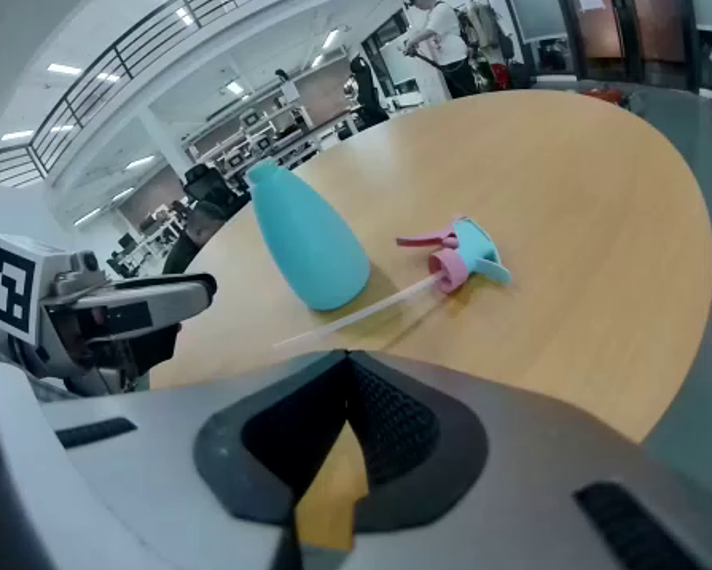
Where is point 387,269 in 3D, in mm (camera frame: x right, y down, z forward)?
(32, -15, 237)

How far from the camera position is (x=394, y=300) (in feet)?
0.65

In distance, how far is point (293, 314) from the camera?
256mm

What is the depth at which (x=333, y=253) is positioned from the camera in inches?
7.78

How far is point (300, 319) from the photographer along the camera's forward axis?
24.7 cm

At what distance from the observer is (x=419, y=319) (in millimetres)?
184

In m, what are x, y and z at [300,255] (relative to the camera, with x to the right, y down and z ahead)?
(-0.044, -0.023, 0.186)

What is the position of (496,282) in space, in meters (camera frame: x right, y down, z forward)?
(0.106, 0.001, 0.170)

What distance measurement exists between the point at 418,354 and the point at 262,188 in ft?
0.53

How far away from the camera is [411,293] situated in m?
0.20

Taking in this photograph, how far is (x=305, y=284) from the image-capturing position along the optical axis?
0.21 m

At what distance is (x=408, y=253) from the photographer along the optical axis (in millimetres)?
239

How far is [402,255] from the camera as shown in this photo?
241 mm
